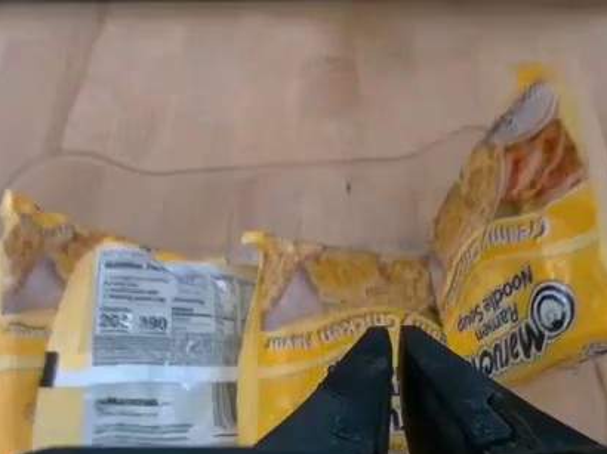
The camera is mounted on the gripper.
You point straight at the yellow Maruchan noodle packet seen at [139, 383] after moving 10 cm left and 6 cm down.
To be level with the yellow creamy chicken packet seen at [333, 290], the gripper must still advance 13 cm.
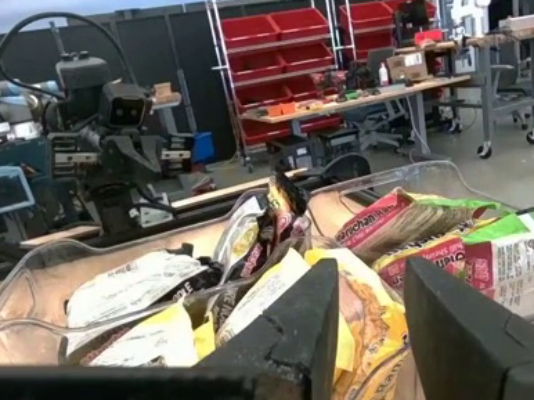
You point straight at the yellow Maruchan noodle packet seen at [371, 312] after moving 1 cm right and 9 cm down.
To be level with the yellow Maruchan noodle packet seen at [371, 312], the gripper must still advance 11 cm.
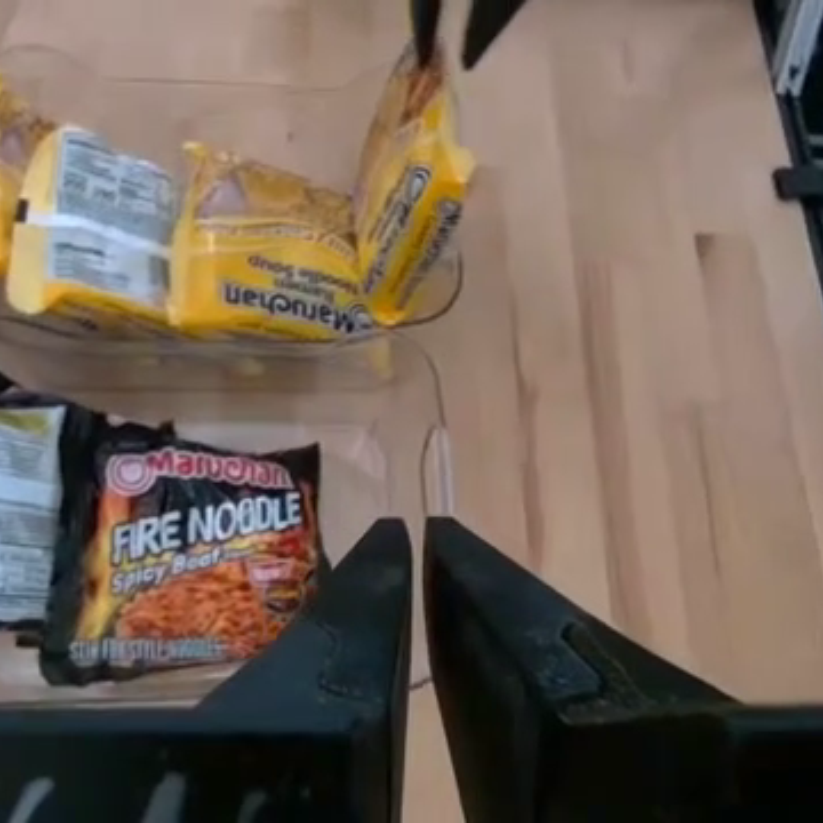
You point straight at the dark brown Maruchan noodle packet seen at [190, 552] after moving 9 cm left and 13 cm down.
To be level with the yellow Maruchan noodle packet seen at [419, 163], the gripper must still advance 28 cm.
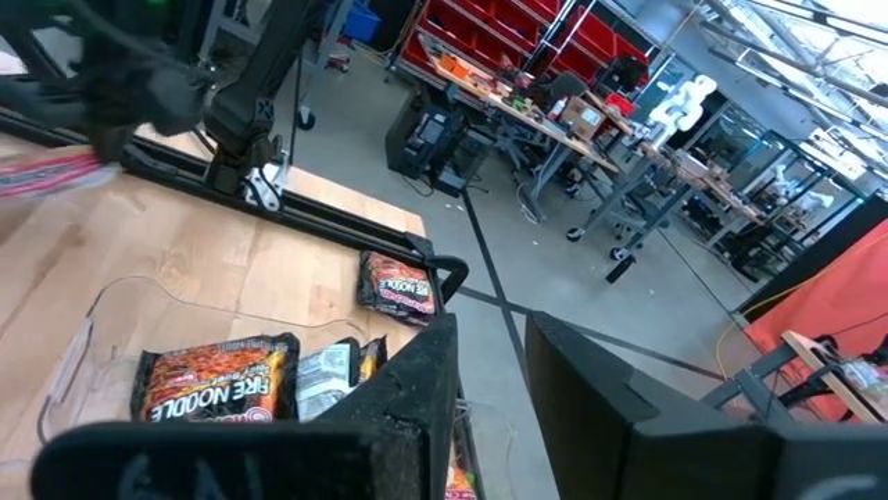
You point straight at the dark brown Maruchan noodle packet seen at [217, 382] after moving 23 cm left and 21 cm down.
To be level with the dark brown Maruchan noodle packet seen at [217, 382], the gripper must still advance 25 cm.
